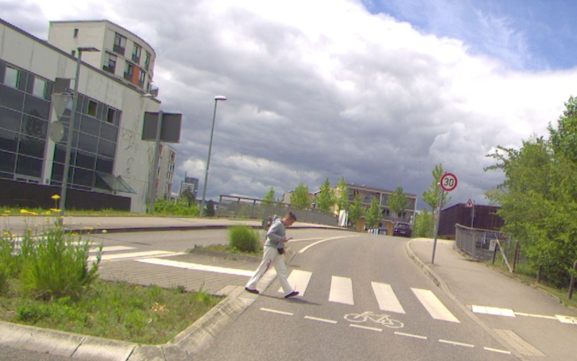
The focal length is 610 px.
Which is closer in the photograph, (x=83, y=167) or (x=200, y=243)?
(x=200, y=243)

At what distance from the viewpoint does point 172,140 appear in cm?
2866

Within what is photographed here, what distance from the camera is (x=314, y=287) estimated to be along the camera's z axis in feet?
43.2

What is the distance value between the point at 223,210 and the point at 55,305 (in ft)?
89.2

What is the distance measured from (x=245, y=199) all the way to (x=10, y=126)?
14334mm

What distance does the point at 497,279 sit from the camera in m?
17.3

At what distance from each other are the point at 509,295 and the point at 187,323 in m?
9.84

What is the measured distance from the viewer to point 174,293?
950 cm

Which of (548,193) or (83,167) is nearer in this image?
(548,193)

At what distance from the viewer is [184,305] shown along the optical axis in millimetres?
8775

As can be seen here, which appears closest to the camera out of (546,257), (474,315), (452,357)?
(452,357)

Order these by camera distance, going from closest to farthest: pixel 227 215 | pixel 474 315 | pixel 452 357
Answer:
pixel 452 357, pixel 474 315, pixel 227 215

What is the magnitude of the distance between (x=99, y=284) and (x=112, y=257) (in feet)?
17.6

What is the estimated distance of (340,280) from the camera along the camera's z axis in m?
14.9

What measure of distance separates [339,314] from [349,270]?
698cm

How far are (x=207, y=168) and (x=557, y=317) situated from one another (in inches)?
917

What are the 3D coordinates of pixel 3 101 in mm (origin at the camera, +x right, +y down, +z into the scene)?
(-15844, -4087, 39431)

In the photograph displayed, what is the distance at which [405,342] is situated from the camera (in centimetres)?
838

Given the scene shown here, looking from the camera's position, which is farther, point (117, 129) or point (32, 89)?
point (117, 129)

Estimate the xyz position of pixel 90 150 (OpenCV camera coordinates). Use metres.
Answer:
(-13.80, -1.84, 47.99)

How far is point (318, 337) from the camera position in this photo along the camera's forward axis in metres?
8.04

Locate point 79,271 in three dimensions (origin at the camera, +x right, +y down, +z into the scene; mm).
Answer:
(-2543, 1125, 8228)

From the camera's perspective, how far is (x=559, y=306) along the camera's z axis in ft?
44.5
